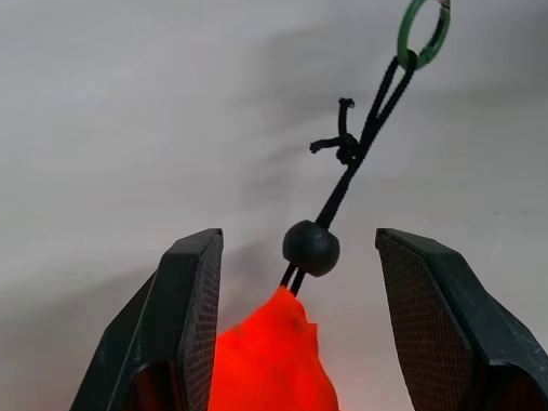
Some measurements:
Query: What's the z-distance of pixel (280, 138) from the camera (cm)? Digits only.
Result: 17.4
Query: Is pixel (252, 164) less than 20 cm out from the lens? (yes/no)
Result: Yes
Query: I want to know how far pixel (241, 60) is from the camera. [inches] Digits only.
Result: 8.0
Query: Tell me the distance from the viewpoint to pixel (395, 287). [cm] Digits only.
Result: 9.6
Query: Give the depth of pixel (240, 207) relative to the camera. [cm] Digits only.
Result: 15.6
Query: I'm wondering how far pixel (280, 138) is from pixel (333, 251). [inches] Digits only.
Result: 2.8
